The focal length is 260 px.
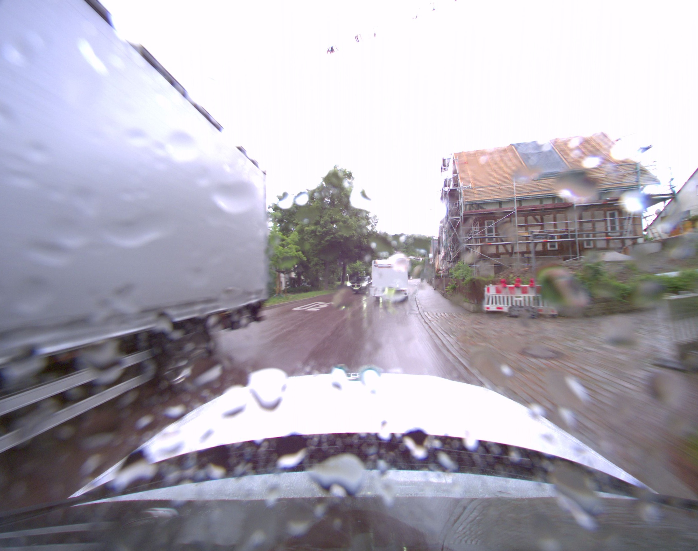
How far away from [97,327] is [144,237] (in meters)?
0.98

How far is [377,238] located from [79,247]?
103 feet

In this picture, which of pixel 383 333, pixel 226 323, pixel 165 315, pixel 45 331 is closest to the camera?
pixel 45 331

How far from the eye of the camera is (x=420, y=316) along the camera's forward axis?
1002 cm

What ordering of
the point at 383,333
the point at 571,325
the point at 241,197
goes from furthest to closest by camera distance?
the point at 383,333
the point at 571,325
the point at 241,197

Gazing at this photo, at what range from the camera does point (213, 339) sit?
4.29 m

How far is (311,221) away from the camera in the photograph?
2452 cm

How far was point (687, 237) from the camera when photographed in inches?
165

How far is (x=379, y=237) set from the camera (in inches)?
1284

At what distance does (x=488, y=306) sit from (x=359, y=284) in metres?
15.1

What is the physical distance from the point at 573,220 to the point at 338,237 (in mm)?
16519

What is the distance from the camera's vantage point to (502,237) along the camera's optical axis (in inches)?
680

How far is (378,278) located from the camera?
16.0 meters

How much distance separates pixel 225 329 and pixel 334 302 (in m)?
11.2

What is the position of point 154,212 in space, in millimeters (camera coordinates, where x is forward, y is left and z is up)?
(2957, 2252, 683)

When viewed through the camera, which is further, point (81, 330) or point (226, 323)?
point (226, 323)

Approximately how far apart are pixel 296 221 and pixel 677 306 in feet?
84.3

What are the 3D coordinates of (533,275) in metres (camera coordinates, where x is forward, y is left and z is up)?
(10.31, -7.08, -0.08)

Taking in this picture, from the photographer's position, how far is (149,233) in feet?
9.43

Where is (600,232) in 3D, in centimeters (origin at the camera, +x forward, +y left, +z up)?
(1591, -1501, 249)

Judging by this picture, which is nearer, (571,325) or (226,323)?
(226,323)

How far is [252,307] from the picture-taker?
6.47 m

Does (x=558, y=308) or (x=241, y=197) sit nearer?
(x=241, y=197)
